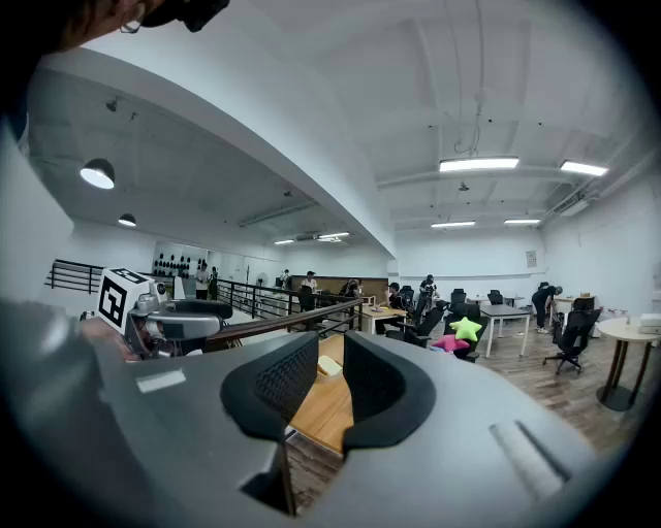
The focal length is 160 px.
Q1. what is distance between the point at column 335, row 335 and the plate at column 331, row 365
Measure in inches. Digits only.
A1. 26.1

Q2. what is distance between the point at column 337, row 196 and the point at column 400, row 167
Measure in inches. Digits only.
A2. 88.8

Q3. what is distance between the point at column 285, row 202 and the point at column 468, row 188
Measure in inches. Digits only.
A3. 177.4

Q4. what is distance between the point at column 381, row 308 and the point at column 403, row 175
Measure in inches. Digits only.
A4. 115.4

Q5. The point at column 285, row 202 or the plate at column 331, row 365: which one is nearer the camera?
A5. plate at column 331, row 365

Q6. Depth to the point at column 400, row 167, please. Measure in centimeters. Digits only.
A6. 292.0

